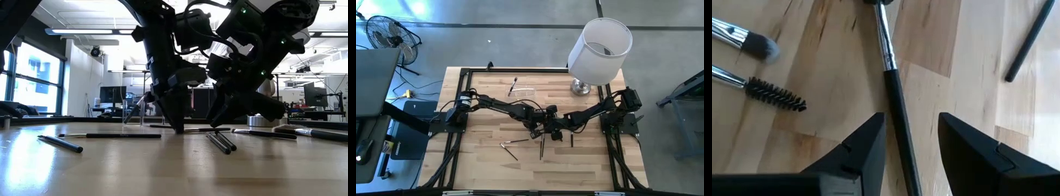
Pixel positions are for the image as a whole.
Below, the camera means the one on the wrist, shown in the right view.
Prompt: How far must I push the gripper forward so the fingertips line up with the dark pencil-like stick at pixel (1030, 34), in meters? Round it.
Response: 0.10 m

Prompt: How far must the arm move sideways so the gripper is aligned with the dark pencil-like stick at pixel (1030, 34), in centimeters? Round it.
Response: Right: 10 cm

